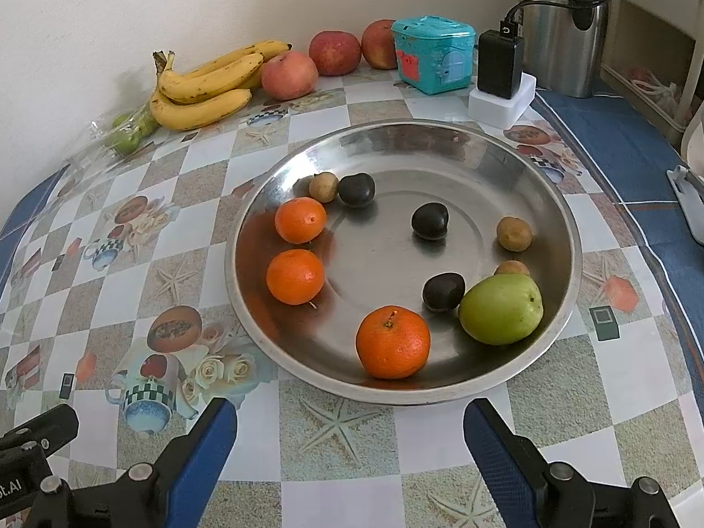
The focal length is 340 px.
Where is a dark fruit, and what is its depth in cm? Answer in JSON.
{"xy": [443, 292], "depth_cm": 18.9}
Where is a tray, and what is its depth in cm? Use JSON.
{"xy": [369, 249], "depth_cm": 24.0}
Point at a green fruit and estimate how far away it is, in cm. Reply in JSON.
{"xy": [501, 309], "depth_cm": 15.6}
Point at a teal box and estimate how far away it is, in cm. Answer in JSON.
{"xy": [433, 46], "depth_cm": 27.7}
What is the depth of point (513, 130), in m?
0.29
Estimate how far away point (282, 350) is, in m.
0.18
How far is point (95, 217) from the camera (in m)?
0.35
